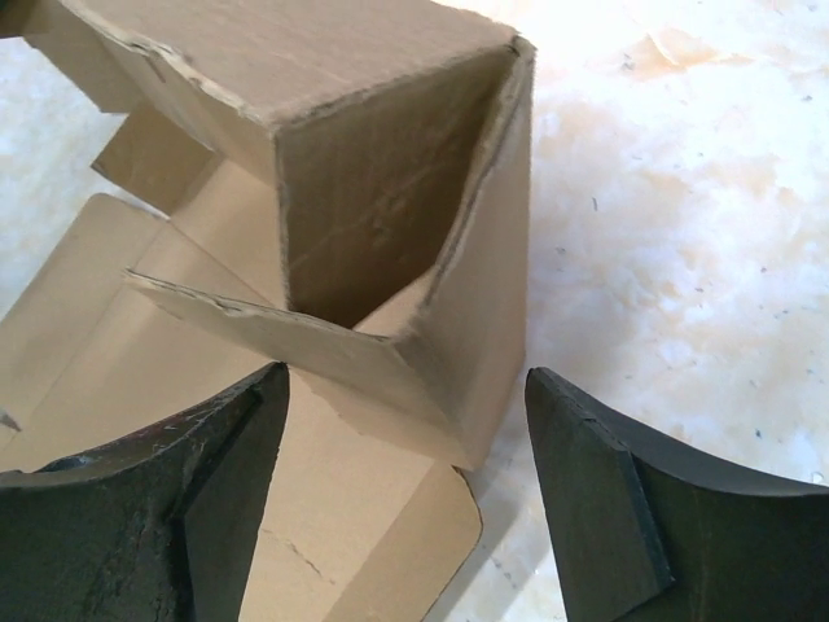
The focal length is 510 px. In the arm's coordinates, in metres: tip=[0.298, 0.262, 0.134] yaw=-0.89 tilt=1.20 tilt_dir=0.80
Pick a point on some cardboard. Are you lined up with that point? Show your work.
Cardboard: pixel (372, 524)
Spot straight below the gripper: (473, 422)
Error right in the image ≈ -0.055 m
Error up in the image ≈ -0.051 m
Image right, in the arm's axes = (cos(yaw), sin(yaw)) = (cos(-0.89), sin(-0.89)) = (0.629, -0.777)
Image up, in the arm's axes = (-sin(yaw), cos(yaw)) = (0.777, 0.629)
Move = error right × image right + error up × image up = -0.055 × (0.629, -0.777) + (-0.051) × (0.777, 0.629) = (-0.074, 0.011) m
Target = tip + move = (0.298, 0.262) + (-0.074, 0.011) = (0.224, 0.273) m
Distance to move = √((-0.074)² + 0.011²) = 0.075 m
Lined up (within 0.02 m)? 0.075 ≥ 0.02, so no
